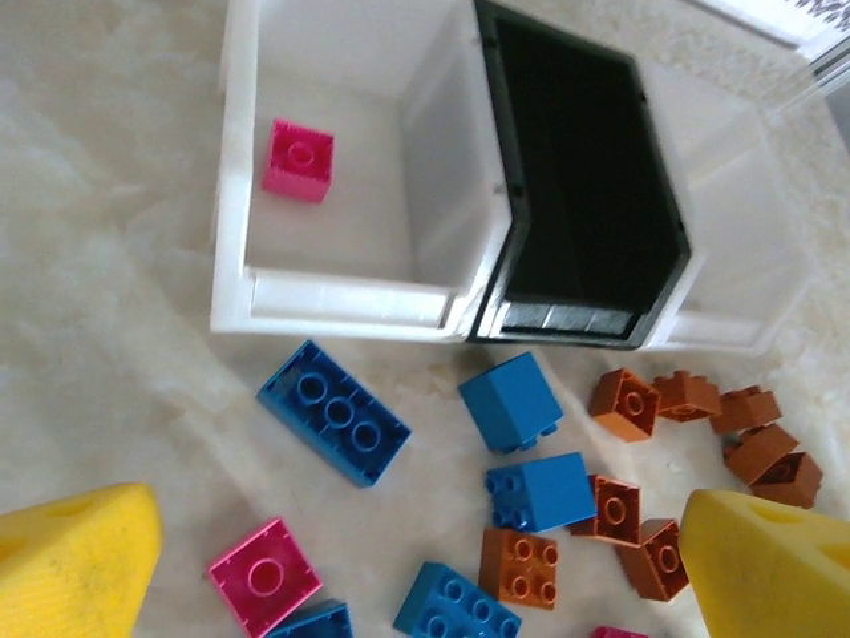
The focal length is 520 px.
In a vertically flipped version of this photo, is the pink square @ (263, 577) on the left or right?
left
If the camera pans steadily, which direction, left or right, keeps the pink square in view the longest?
left
If the image is revealed gradually from the bottom up, which of the pink square or the blue brick @ (311, 392) appears first?
the pink square
Suppose the image is a map with north at the bottom. Is the blue brick @ (311, 392) north of the pink square?
no
